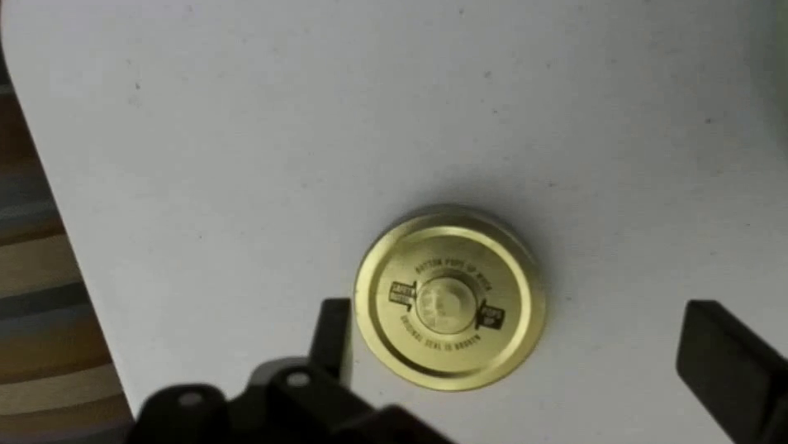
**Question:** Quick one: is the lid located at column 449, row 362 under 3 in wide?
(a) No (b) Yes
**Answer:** b

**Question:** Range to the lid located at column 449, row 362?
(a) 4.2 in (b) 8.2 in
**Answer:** b

